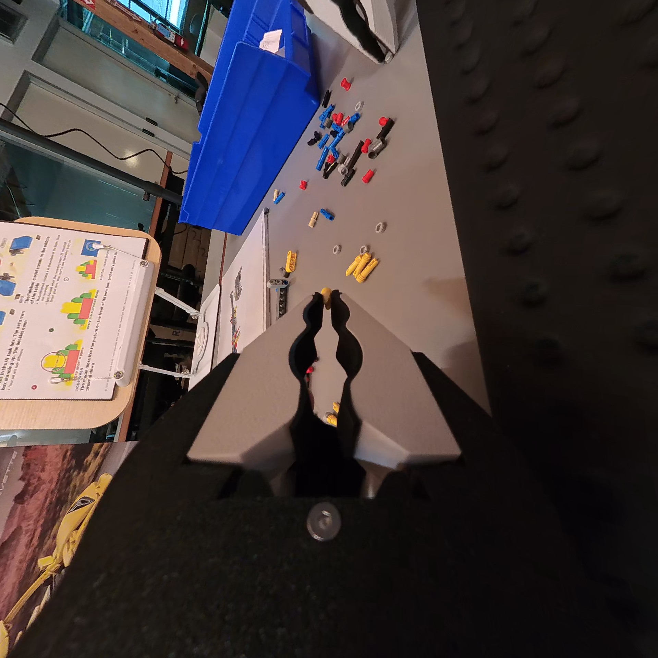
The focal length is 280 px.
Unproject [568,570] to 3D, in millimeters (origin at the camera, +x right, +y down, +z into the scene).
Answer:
(41, 41, 47)

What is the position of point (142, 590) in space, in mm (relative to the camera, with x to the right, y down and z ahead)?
(-28, 40, 42)

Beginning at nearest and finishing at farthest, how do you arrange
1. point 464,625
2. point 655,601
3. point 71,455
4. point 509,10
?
point 464,625
point 655,601
point 509,10
point 71,455

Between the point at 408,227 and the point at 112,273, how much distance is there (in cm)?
50.9

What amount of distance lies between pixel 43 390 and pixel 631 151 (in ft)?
2.022

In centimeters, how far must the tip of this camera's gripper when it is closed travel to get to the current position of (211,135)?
33.2

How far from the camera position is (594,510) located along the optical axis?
7.8 centimetres

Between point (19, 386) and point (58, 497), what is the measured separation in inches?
6.93

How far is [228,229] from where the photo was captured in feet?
1.638

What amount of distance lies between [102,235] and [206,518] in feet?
1.996

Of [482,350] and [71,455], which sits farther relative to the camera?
[71,455]

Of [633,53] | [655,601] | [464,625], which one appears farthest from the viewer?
[633,53]

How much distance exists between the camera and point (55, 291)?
1.449 feet

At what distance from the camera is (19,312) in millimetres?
422

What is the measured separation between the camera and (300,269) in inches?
11.72

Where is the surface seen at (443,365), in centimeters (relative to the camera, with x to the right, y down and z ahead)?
(6.0, 1.9, 14.5)

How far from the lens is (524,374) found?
98 millimetres

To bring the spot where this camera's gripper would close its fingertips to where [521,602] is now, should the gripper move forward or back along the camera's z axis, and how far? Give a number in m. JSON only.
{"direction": "back", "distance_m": 0.112}

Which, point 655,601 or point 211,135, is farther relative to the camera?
point 211,135

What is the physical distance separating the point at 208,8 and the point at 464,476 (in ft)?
19.754

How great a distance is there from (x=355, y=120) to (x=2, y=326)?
22.34 inches

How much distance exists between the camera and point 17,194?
10.695ft

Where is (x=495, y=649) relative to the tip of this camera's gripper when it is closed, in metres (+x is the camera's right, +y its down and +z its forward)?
(0.022, 0.058, -0.115)

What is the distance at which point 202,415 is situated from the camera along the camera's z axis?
0.074m

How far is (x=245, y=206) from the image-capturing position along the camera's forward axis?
45.7 cm

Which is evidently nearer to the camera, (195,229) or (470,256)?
(470,256)

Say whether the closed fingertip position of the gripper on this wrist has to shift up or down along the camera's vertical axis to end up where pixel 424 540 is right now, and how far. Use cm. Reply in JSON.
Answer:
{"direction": "down", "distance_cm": 5.1}
